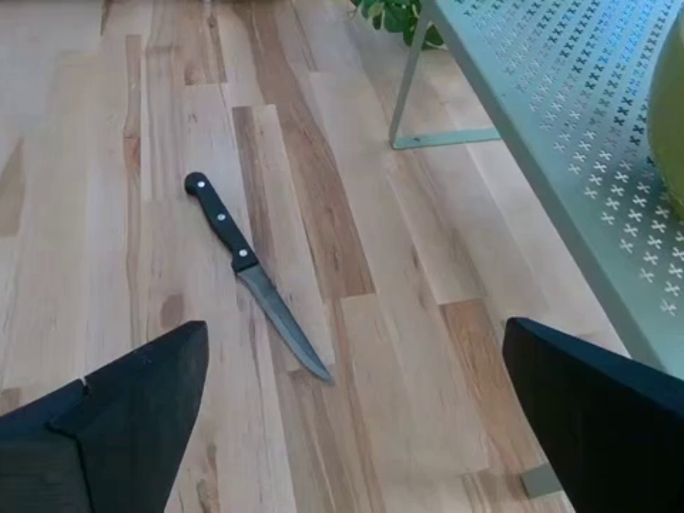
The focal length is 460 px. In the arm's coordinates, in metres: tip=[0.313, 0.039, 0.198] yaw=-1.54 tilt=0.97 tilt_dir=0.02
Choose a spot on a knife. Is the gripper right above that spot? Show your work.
Knife: pixel (247, 265)
Where the gripper would land: (332, 487)
Offset right in the image: about -0.063 m
Offset up in the image: about 0.151 m
Image right, in the arm's axes = (cos(yaw), sin(yaw)) = (cos(-1.54), sin(-1.54)) = (0.031, -1.000)
Image up, in the arm's axes = (-sin(yaw), cos(yaw)) = (1.000, 0.031)
Move = offset right * image right + offset up * image up = -0.063 * (0.031, -1.000) + 0.151 * (1.000, 0.031) = (0.149, 0.068) m
New position = tip + move = (0.313, 0.039) + (0.149, 0.068) = (0.462, 0.107) m
Length of the move = sqrt(0.149^2 + 0.068^2) = 0.164 m
Lined up (within 0.02 m)? 0.164 >= 0.02, so no
